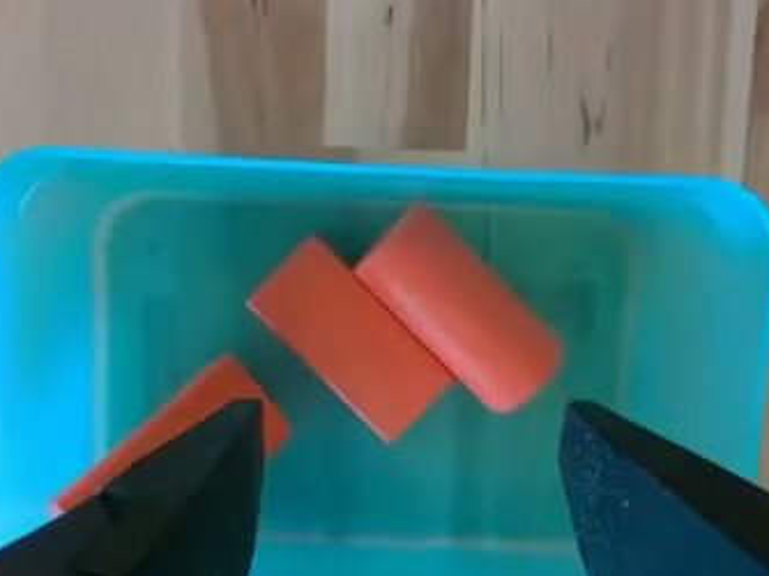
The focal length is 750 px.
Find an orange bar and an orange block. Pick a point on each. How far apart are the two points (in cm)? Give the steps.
Orange bar: at (422, 270), depth ≈ 21.0 cm
Orange block: at (314, 302), depth ≈ 21.4 cm
Gap in the image plane ≈ 3.2 cm
Depth gap = 21.4 - 21.0 = 0.4 cm
Total distance = sqrt(gap in the image plane^2 + depth gap^2) = sqrt(3.2^2 + 0.4^2) = 3.2 cm
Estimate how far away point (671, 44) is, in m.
0.230
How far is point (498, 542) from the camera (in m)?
0.247
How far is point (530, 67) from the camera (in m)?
0.230
